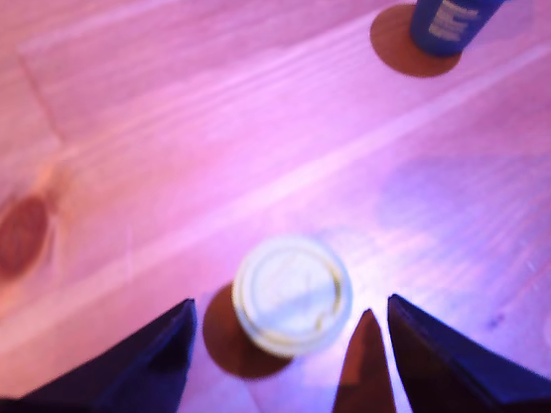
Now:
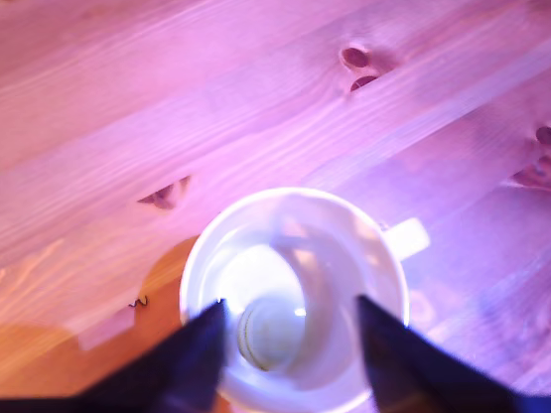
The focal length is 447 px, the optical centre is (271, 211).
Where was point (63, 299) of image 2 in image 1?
out of view
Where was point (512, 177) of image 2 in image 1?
out of view
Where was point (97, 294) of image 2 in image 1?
out of view
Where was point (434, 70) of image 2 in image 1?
out of view
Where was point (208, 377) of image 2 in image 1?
on the gripper
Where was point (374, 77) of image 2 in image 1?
out of view
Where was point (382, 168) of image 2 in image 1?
out of view
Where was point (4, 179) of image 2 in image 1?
out of view
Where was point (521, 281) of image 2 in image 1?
out of view
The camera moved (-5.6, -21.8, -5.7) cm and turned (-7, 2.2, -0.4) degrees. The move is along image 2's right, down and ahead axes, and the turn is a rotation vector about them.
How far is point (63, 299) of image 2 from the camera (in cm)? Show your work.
Same point in image 1: out of view, so can't triangulate
Depth ≈ 22.6 cm
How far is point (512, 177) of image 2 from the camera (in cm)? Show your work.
Same point in image 1: out of view, so can't triangulate
Depth ≈ 27.2 cm
